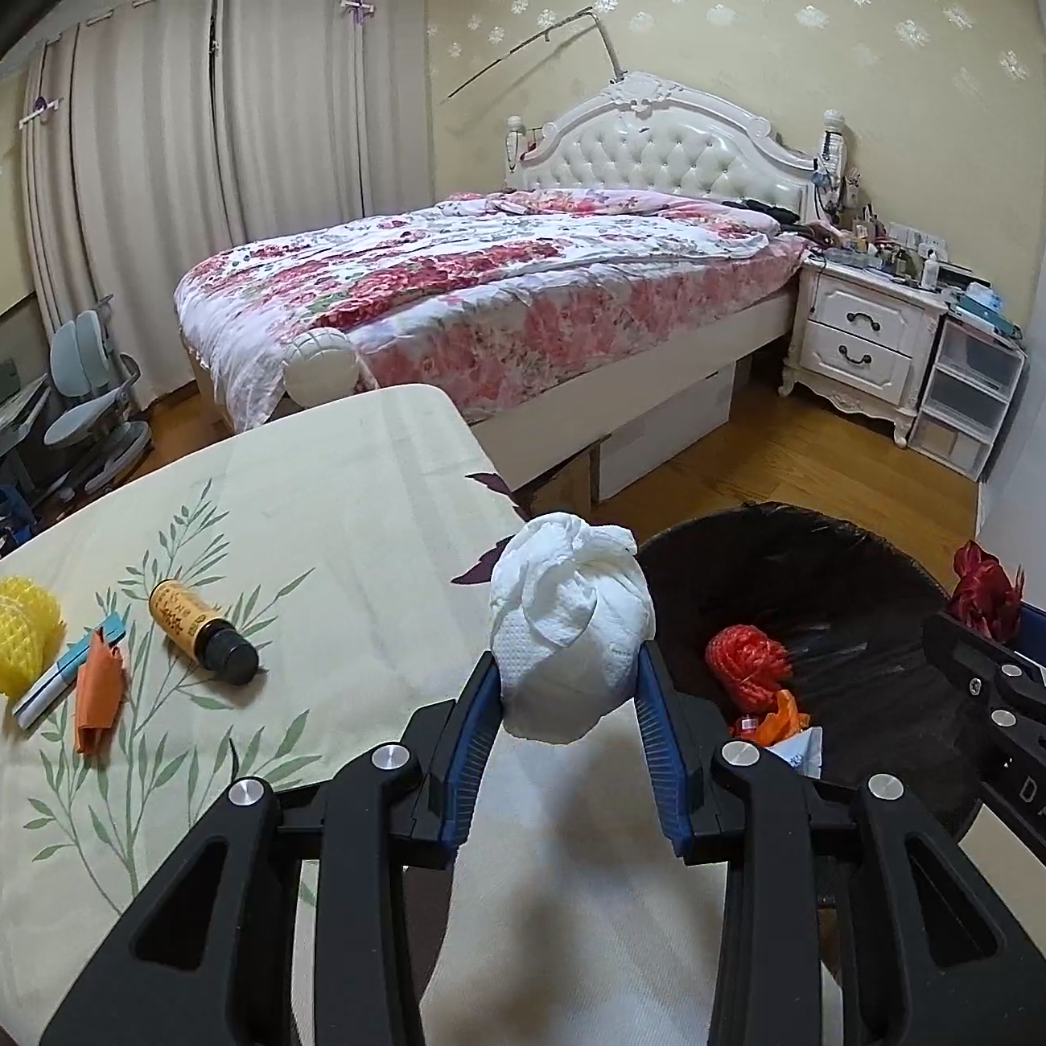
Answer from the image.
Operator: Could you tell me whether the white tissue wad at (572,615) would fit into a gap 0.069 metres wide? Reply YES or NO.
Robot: YES
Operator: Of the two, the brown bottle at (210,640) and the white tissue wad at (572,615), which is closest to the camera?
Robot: the white tissue wad
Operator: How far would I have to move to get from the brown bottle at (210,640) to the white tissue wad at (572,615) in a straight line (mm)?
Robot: ~155 millimetres
